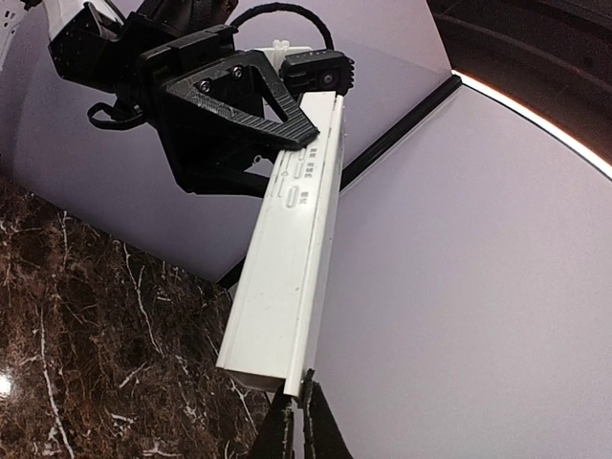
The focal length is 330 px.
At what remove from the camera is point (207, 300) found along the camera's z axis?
32.31 inches

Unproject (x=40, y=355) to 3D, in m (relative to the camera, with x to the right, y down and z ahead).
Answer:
(-0.361, 0.176, 0.340)

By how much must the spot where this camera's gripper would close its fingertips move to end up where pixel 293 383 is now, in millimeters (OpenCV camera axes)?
(-1, -11, -12)

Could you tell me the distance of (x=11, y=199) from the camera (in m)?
0.453

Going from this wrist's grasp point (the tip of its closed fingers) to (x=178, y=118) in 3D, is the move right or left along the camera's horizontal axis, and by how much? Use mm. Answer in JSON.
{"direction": "left", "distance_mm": 60}

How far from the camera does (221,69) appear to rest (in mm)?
156

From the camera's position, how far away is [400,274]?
0.705 m

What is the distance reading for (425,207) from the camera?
73.9cm

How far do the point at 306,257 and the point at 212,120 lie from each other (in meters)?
0.083

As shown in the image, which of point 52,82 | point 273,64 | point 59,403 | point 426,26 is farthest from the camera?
point 426,26

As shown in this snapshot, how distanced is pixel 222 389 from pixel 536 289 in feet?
2.191

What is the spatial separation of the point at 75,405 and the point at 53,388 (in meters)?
0.039

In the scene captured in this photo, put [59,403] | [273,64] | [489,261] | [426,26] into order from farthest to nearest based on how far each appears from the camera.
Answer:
1. [426,26]
2. [489,261]
3. [59,403]
4. [273,64]

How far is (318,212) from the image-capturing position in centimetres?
11.6

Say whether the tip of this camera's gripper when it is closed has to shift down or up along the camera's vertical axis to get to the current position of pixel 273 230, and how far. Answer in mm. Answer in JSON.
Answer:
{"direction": "up", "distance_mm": 52}

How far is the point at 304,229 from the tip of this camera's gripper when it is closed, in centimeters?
5.5

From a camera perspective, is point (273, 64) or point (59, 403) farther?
point (59, 403)

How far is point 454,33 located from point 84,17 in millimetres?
3117

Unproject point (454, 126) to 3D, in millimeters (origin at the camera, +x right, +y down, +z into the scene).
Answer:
(423, -278, 781)

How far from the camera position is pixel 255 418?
2.049ft

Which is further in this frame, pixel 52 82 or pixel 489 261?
pixel 489 261

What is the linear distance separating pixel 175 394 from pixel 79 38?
1.799 ft

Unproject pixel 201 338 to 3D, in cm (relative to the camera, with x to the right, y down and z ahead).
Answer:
(-21.4, 24.3, 68.5)

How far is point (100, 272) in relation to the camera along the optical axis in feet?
1.843

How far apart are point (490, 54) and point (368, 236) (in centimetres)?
245.0

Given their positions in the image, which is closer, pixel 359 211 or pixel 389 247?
pixel 389 247

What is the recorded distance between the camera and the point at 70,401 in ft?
1.095
